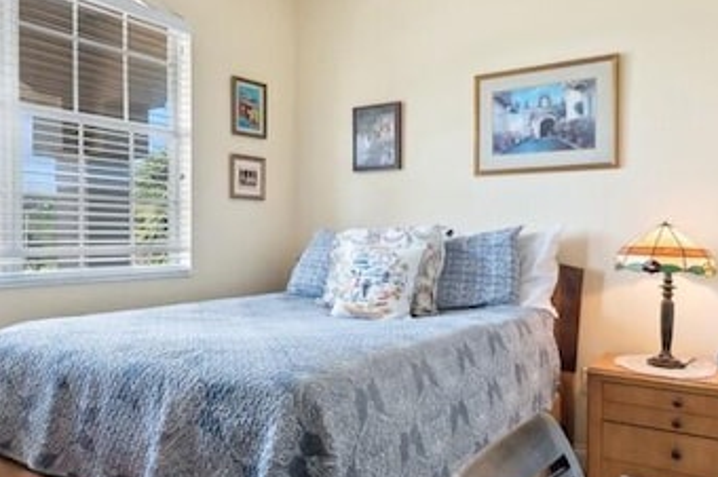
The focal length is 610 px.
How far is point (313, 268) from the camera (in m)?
3.125
